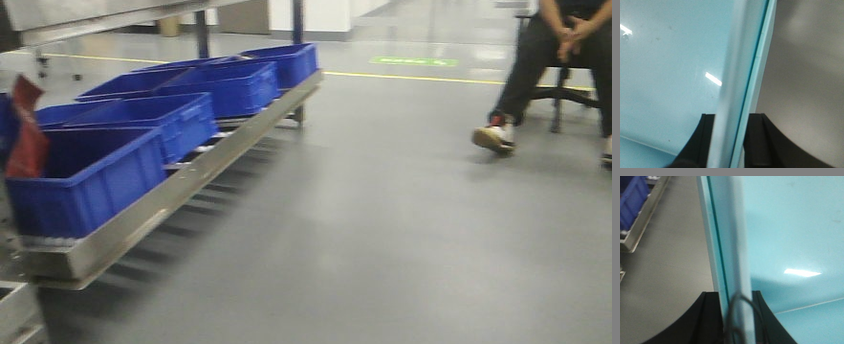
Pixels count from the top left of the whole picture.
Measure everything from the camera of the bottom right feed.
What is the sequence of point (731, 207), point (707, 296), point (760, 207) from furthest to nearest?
point (760, 207), point (707, 296), point (731, 207)

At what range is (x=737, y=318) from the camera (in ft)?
0.258

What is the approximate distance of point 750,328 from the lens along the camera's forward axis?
2.97 inches

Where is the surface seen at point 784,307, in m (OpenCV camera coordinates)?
(0.069, 0.068, 0.213)

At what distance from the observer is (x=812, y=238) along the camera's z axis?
0.187m

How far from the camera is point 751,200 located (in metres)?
0.171

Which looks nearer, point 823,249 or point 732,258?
point 732,258

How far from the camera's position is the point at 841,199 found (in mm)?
196

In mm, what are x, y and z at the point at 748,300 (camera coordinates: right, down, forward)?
(10, 23, 82)

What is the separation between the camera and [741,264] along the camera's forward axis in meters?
0.069

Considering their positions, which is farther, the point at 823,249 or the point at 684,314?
the point at 823,249

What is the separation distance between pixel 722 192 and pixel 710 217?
0.093ft

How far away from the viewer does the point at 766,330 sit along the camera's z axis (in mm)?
73

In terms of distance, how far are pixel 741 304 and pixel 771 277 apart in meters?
0.119

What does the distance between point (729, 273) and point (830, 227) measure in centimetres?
16.8

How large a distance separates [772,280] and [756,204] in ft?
0.277

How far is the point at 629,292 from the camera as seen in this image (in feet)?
3.552
